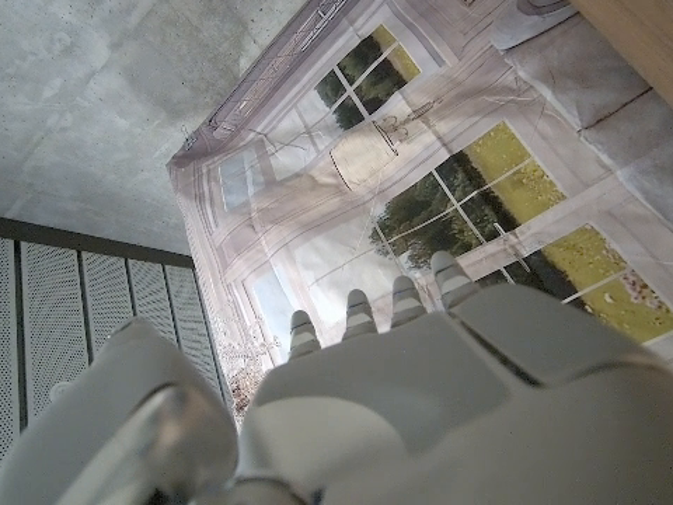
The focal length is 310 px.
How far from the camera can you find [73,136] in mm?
897

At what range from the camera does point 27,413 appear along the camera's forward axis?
2.729 feet

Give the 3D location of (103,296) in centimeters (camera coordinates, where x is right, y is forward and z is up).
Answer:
(-94.8, 118.2, -16.4)

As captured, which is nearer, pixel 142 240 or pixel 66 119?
pixel 66 119

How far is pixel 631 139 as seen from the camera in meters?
0.477

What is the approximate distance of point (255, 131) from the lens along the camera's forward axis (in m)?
0.824

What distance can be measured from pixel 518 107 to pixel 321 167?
36.0cm

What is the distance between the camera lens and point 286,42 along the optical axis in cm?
80.1

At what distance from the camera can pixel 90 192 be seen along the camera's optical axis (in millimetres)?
1084

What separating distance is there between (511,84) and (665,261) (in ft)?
1.067

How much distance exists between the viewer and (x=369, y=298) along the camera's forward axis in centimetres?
51.3

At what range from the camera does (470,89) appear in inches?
23.44

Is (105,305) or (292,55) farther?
(105,305)

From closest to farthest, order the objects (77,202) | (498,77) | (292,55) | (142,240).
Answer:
(498,77), (292,55), (77,202), (142,240)

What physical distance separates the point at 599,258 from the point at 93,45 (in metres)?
1.115

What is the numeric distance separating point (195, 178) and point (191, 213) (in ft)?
0.333

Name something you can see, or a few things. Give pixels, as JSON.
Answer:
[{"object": "window-print backdrop", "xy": [457, 198]}]

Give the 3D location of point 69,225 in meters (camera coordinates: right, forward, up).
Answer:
(-1.069, 1.160, 0.101)
